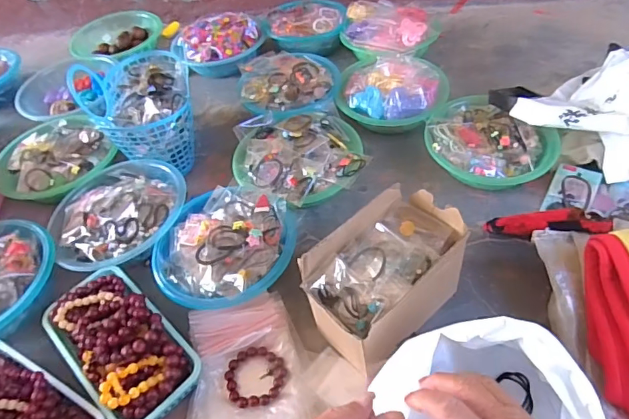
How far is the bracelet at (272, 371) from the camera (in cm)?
66.4
